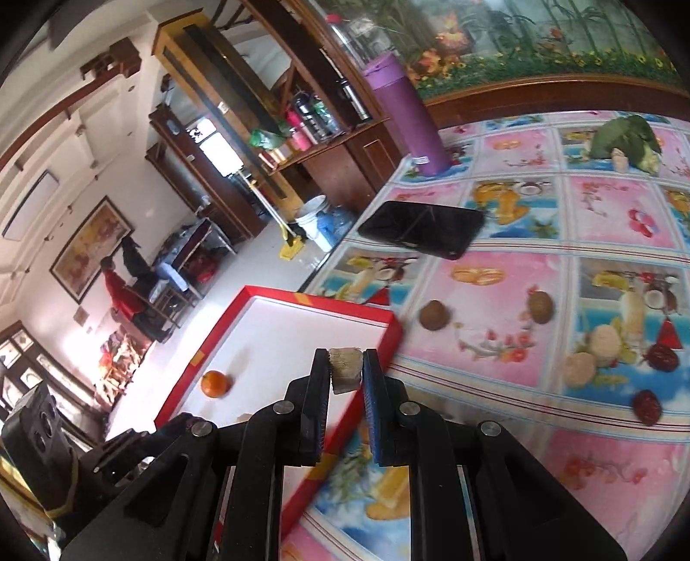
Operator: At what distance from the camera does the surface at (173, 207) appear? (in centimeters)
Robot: 413cm
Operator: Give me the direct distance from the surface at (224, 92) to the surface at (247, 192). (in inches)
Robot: 86in
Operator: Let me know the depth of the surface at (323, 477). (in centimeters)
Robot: 16cm
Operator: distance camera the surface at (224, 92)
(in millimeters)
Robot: 1536mm
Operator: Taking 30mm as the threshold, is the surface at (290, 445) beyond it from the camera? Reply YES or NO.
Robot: YES
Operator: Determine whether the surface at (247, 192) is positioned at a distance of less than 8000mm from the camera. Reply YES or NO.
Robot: YES
